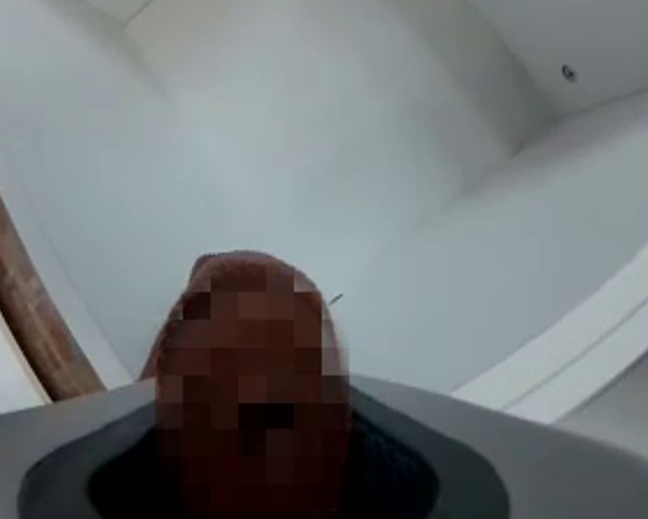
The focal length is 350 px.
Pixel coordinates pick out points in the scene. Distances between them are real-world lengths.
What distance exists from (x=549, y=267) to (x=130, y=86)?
1.073 ft

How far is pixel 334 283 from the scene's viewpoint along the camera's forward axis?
0.346m

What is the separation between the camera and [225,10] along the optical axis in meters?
0.299

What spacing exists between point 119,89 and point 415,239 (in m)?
0.284

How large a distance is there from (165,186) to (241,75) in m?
0.163

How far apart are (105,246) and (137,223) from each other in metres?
0.038

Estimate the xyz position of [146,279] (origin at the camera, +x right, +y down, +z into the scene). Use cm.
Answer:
(-8.7, 1.2, 16.1)

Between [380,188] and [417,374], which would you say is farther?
[380,188]

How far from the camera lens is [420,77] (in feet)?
0.992

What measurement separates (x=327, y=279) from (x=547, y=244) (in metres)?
0.219

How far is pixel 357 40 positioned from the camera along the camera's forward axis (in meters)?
0.298

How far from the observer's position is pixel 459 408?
8.4 cm

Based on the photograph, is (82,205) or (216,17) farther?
(216,17)

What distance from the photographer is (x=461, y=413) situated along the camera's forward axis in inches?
3.20

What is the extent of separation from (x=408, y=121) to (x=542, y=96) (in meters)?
0.137

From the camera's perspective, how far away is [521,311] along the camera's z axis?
0.130m

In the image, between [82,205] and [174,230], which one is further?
[174,230]

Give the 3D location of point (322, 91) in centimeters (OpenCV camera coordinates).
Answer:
(0.2, -16.1, 31.3)

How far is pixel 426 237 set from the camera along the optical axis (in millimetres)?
288

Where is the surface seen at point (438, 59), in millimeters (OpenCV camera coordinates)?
(115, -185, 296)

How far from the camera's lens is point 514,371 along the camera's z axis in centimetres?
11.3

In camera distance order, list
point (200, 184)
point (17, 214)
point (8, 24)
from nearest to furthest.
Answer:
point (17, 214) < point (8, 24) < point (200, 184)

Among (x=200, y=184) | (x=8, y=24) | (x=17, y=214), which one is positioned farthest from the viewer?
(x=200, y=184)
